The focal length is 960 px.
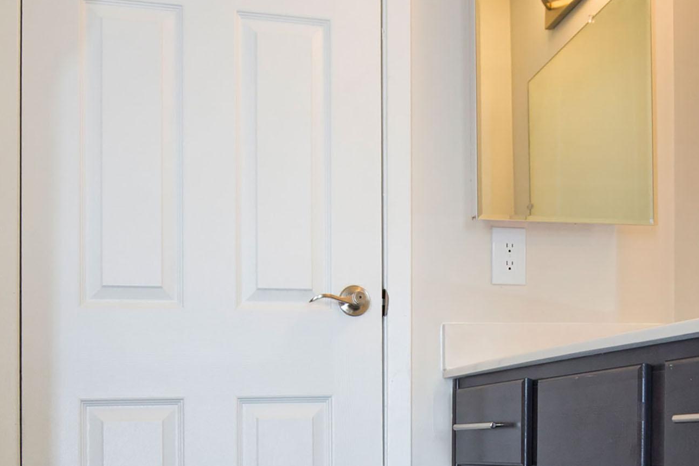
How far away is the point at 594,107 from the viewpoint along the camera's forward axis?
81.3 inches

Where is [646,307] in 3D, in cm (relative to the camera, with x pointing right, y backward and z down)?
(66, -210, 17)

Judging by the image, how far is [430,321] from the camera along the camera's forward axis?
6.57 feet

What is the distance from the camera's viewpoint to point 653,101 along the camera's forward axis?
2.10 meters

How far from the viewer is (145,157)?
1920 millimetres

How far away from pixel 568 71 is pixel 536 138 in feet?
0.53

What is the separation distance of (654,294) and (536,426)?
0.69 metres

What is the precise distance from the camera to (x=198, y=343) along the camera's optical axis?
1894mm

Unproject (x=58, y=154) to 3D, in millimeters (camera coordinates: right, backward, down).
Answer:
(-548, -1885, -146)

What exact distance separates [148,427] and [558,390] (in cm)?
82

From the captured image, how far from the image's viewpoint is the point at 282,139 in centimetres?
198

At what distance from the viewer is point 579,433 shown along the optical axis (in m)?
1.40

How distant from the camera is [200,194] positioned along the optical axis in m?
1.93

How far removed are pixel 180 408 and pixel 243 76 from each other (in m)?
0.67

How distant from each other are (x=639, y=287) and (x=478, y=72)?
0.60 metres

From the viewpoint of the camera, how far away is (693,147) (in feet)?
6.84

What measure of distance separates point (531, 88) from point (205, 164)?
0.70m

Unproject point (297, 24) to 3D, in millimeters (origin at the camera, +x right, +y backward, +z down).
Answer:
(-103, -2020, -425)
